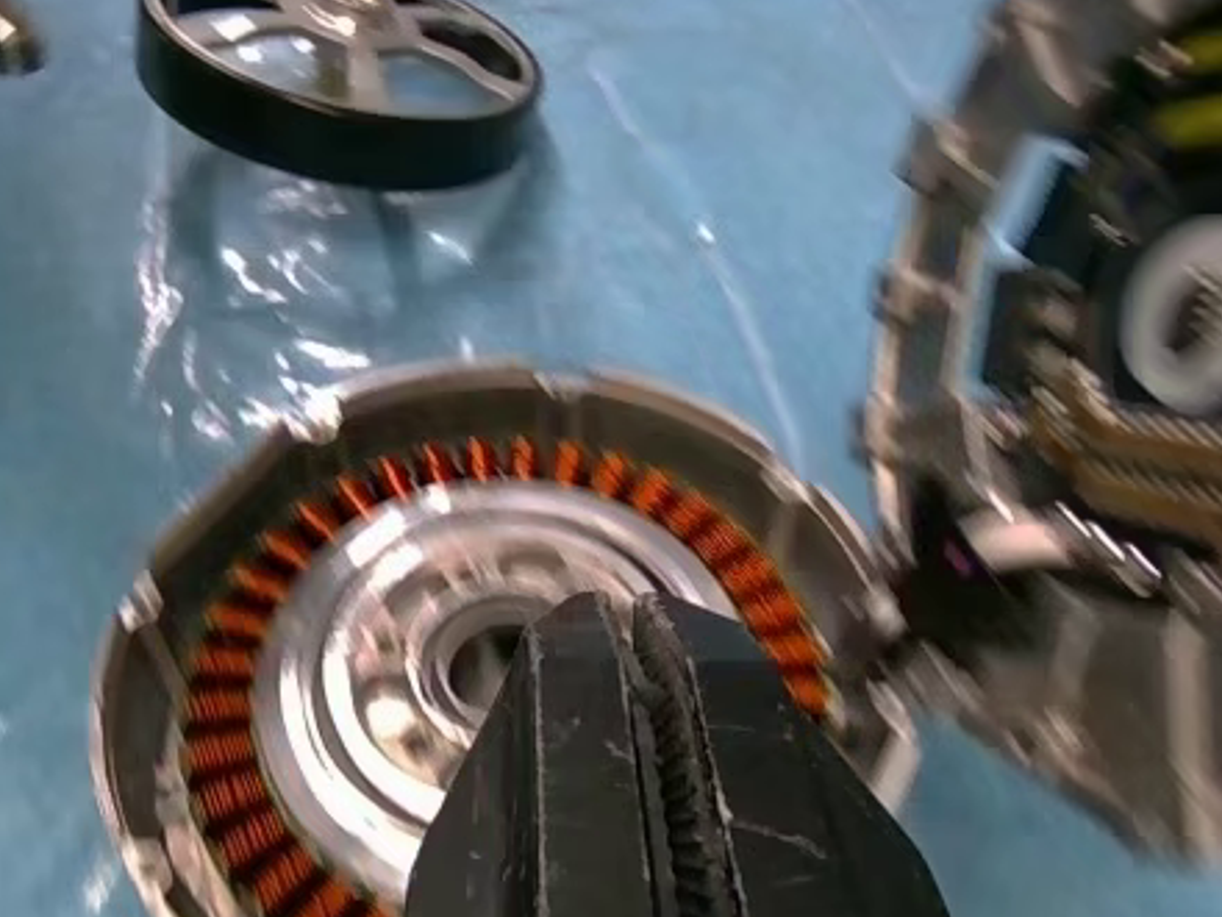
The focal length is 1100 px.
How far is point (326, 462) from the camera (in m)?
0.154
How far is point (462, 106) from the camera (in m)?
0.220
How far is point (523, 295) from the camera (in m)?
0.214
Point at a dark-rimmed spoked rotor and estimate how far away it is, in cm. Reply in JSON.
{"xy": [337, 59], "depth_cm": 21.5}
